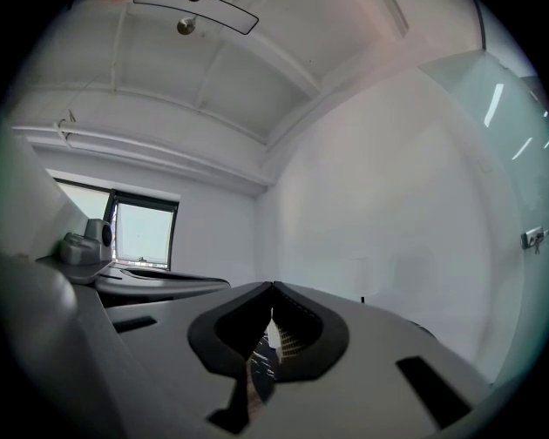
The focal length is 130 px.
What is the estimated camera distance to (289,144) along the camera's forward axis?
1.566m

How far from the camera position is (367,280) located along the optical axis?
519 millimetres

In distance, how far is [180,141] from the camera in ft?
4.454

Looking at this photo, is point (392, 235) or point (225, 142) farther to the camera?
point (225, 142)

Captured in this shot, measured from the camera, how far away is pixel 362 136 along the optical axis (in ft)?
2.736

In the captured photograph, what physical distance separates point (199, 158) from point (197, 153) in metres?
0.050

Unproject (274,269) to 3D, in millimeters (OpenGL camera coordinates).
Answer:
(-6, -574, -1454)

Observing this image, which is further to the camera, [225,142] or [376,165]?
[225,142]

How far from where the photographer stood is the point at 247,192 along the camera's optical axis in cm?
189.6

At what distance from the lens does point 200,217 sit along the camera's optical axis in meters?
1.478

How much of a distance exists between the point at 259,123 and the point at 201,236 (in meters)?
2.100

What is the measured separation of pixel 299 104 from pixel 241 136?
1.102 m

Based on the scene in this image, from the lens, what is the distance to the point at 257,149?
2190mm

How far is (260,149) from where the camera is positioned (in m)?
2.231

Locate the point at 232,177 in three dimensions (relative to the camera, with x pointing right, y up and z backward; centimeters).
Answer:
(-52.3, 52.2, -154.7)

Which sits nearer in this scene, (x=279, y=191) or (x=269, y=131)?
(x=279, y=191)

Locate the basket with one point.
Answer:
(293,341)

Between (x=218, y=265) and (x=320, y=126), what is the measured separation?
1961 mm
